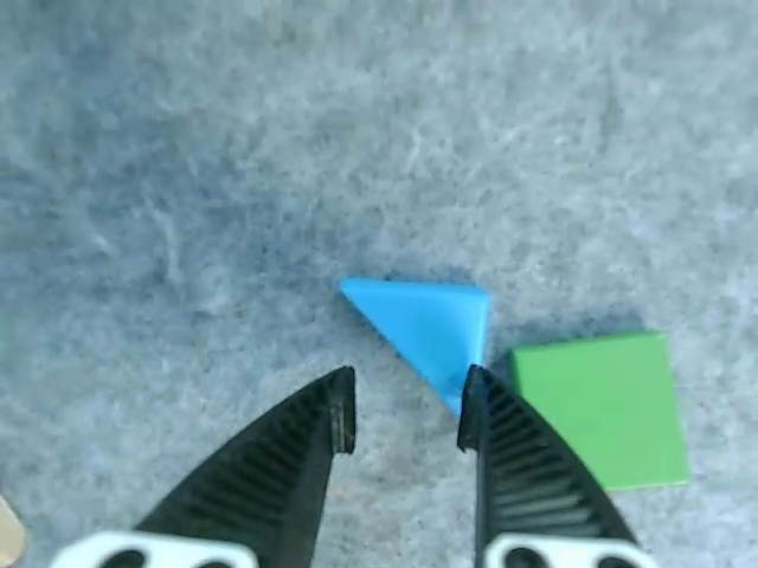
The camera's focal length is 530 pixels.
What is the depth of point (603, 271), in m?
0.13
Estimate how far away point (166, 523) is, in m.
0.08
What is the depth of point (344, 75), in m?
0.12
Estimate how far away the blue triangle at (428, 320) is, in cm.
12.5
